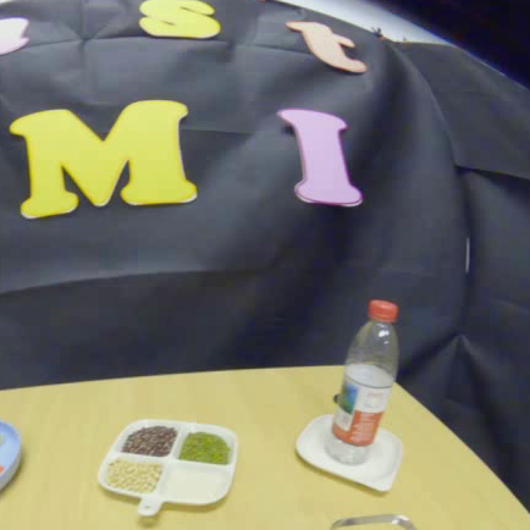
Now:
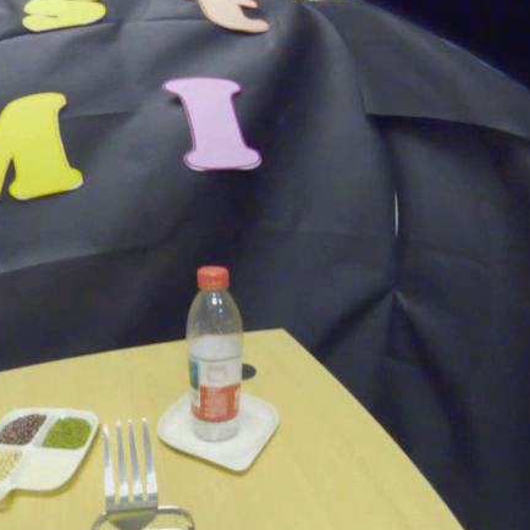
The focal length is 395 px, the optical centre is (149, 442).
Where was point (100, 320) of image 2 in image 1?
[196, 339]
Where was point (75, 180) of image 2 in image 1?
[189, 193]
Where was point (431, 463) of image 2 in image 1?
hidden
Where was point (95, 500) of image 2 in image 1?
[252, 517]
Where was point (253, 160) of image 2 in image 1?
[355, 198]
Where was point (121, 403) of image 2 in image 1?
[246, 422]
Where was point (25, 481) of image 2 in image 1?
[174, 495]
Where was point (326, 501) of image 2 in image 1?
[452, 519]
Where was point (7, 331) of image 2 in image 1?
[100, 339]
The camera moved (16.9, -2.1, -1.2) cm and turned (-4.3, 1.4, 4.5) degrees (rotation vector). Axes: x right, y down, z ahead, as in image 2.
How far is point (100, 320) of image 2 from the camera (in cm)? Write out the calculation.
Same point in image 1: (196, 339)
Lens distortion: too large to triangulate
Estimated depth: about 82.9 cm
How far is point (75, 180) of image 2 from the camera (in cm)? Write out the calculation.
Same point in image 1: (189, 193)
Lens distortion: too large to triangulate
Estimated depth: about 61.5 cm
